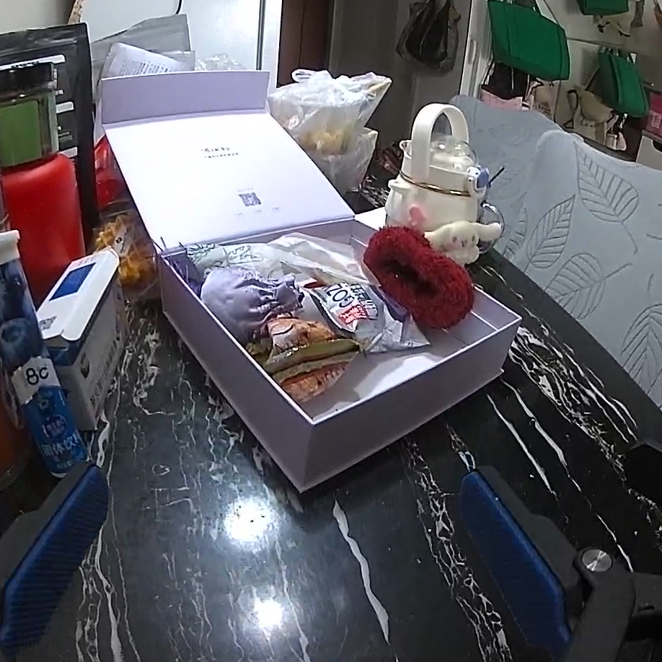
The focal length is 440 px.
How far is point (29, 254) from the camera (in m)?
0.29
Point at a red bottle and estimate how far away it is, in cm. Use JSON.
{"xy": [39, 191], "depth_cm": 27.7}
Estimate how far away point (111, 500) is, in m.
0.24
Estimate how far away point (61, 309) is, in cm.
25.9
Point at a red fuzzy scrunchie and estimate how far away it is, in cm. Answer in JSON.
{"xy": [432, 285], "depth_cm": 35.3}
